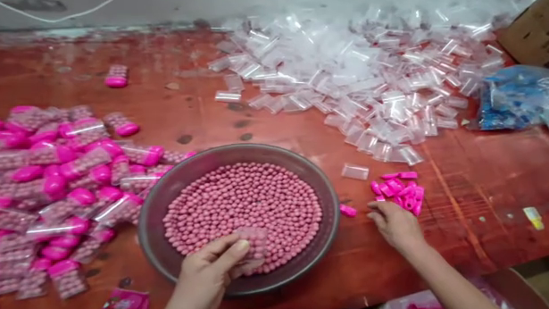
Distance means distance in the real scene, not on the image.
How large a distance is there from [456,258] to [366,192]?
244 millimetres

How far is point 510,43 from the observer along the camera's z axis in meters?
0.709

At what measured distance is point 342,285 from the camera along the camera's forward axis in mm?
504

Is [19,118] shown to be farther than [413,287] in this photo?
Yes

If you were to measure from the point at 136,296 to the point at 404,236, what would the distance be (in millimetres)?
452

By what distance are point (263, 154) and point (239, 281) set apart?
0.897ft

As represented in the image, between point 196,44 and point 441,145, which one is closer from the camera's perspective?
point 441,145

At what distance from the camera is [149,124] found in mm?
647

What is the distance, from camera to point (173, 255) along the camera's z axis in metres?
0.466

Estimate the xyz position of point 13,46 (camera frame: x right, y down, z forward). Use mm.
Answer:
(-587, -330, 726)

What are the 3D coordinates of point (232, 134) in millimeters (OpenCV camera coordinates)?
(-86, -60, 628)

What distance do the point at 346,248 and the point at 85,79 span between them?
2.457 feet

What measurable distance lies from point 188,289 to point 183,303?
0.050 feet

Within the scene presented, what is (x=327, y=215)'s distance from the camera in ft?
1.527

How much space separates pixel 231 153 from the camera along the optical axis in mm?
539

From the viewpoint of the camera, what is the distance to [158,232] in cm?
47.2

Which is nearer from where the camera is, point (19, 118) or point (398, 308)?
point (398, 308)

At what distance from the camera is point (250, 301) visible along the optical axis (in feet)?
1.653

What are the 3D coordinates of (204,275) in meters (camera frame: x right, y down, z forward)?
(-0.072, 0.173, 0.325)

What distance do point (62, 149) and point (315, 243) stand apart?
472 mm

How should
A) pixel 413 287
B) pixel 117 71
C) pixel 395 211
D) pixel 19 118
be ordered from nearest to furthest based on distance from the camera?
pixel 395 211 < pixel 413 287 < pixel 19 118 < pixel 117 71

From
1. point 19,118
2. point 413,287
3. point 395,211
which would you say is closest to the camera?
point 395,211

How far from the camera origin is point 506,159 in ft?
1.936
